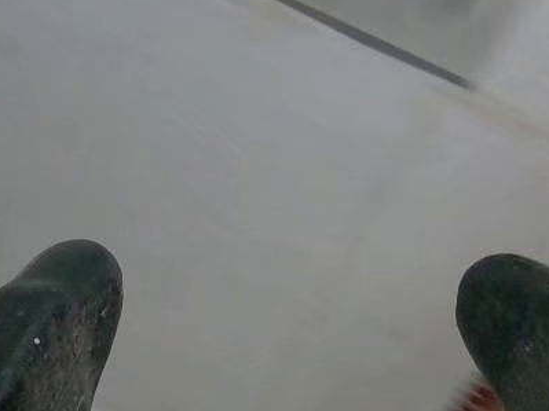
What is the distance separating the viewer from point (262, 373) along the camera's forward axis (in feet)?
2.85

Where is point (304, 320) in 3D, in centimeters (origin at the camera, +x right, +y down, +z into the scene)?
(4.5, 16.9, 82.9)

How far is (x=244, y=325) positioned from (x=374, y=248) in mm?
217

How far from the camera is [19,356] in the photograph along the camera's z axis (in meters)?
0.06

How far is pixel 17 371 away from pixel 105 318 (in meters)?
0.03

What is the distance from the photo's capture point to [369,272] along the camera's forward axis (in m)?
0.80

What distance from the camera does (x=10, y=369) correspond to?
0.06m

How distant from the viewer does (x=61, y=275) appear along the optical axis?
82mm

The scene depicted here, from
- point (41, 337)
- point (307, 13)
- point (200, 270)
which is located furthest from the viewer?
point (200, 270)

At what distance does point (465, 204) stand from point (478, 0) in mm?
270

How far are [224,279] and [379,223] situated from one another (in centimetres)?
22.2

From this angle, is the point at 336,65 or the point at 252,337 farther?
the point at 252,337

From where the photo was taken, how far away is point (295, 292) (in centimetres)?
80.3

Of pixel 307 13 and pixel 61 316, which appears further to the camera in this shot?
pixel 307 13

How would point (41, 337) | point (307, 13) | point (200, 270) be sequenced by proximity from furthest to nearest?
point (200, 270), point (307, 13), point (41, 337)

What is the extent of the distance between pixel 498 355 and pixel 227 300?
0.72 metres

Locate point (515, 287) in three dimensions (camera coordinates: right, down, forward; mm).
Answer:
(38, 13, 90)

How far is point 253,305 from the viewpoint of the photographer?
2.645 feet

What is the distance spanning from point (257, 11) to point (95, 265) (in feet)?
1.80

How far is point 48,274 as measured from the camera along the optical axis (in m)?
0.08

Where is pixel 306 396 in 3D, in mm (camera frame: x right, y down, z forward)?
(51, 305, 900)

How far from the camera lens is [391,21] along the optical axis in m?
0.61
